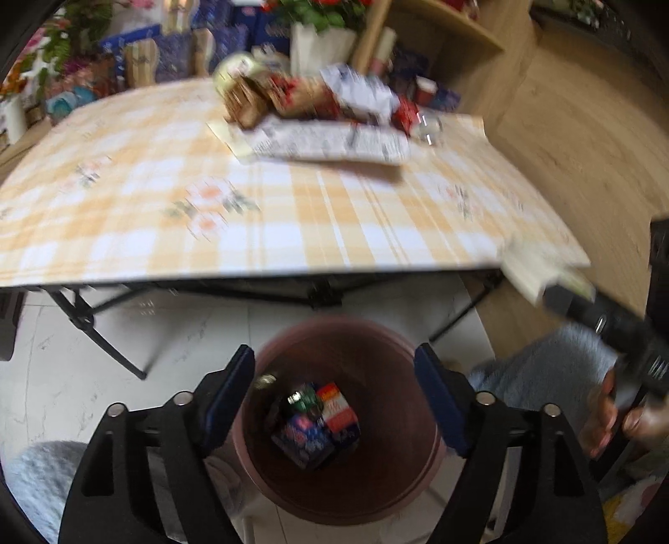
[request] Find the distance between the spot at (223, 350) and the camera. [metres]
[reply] 0.580 m
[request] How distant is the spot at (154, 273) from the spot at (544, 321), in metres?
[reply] 0.880 m
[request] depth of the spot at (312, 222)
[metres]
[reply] 0.188 m
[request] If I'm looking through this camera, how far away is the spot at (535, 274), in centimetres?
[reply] 11.4 cm
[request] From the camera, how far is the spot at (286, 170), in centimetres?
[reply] 22.3 cm
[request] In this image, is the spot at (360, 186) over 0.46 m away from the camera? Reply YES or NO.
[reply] NO
